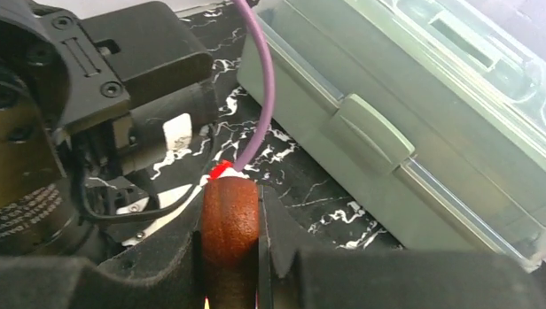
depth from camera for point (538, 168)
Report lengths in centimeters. 36.4 cm or so.
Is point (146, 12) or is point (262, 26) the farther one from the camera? Point (262, 26) is deeper.
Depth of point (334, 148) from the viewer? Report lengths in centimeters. 48.0 cm or so.
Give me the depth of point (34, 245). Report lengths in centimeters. About 15.3 cm from the camera.
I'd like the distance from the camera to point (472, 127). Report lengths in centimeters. Roughly 38.3 cm from the viewpoint.
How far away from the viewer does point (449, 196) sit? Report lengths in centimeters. Depth: 41.5 cm.
